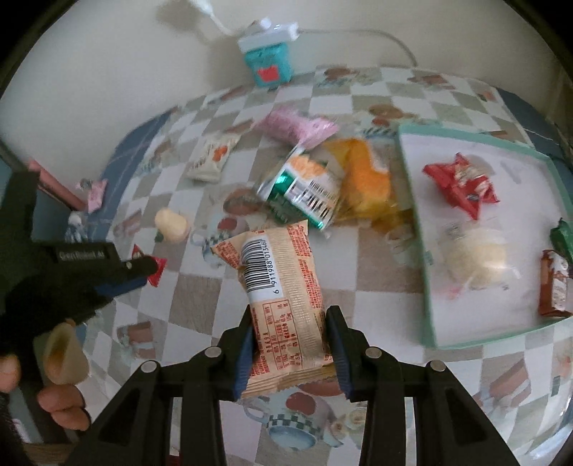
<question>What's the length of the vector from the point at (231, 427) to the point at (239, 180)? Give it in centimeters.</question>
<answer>28</answer>
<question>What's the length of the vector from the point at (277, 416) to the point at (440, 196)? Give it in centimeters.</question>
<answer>27</answer>
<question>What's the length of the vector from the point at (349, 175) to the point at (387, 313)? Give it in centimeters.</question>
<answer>12</answer>
